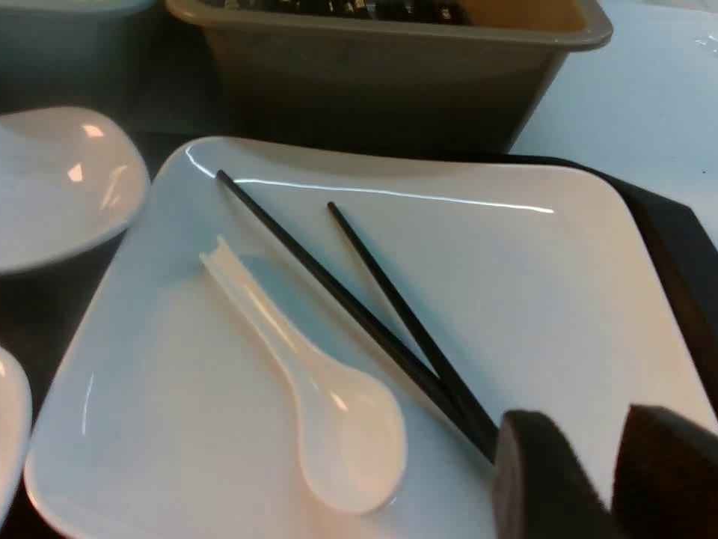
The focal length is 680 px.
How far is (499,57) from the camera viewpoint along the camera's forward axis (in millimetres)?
339

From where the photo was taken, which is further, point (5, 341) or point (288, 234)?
point (288, 234)

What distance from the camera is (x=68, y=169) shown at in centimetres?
35.3

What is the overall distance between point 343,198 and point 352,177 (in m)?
0.014

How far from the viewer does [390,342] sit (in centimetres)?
28.2

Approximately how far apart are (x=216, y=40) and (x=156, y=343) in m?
0.154

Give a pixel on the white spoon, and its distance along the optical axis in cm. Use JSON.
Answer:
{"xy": [324, 404], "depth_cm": 25.9}

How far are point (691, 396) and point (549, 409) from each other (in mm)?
57

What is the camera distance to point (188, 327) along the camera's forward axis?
28.5 centimetres

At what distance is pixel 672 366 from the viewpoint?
0.925ft

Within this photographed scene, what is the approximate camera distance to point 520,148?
423 mm

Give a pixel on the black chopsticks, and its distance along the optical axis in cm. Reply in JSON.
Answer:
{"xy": [360, 311], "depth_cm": 29.2}

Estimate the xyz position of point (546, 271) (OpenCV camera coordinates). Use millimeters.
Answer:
(89, 1, 325)

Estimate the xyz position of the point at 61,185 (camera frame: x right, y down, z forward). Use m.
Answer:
(-0.154, -0.044, 0.349)

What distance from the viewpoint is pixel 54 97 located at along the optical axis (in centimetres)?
37.5

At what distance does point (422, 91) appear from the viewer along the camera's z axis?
0.359 metres

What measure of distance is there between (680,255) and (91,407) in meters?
0.261

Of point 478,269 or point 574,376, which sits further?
point 478,269

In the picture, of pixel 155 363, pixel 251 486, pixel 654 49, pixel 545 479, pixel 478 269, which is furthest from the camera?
pixel 654 49

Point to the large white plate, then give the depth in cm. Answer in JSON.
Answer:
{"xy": [519, 284], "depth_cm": 31.7}
